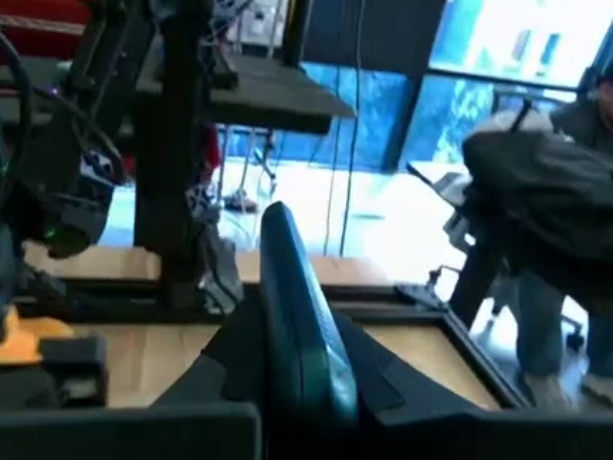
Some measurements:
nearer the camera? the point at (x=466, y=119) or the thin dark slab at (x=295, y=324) Looks like the thin dark slab at (x=295, y=324).
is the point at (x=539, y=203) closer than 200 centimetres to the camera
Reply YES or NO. YES.
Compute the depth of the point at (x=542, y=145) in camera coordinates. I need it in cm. Estimated at 128.9 centimetres.
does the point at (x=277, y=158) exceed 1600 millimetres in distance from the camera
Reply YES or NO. YES.
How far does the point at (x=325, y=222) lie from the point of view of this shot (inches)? Approximately 118.3 inches.
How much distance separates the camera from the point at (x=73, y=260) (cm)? Looks like 64.1 centimetres.
